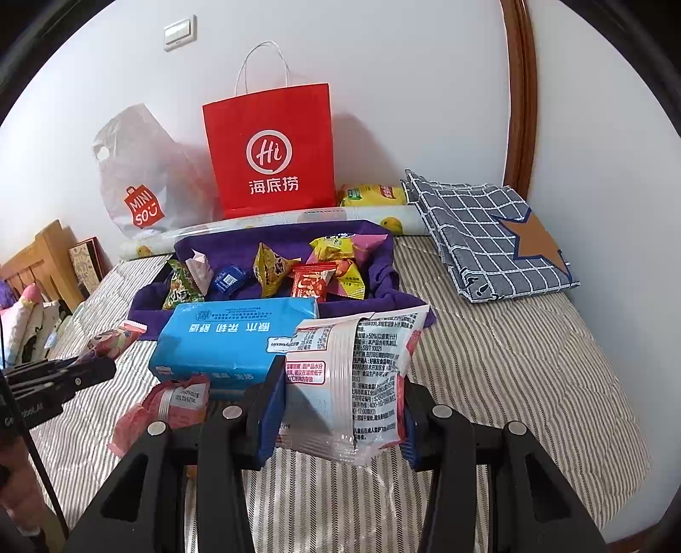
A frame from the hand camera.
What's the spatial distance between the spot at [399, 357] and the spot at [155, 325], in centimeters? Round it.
30
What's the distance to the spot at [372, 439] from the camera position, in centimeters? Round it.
9
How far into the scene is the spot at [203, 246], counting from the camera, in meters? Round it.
0.42
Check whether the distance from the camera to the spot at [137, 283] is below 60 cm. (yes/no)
Yes.
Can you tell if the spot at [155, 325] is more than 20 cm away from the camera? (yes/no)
Yes.
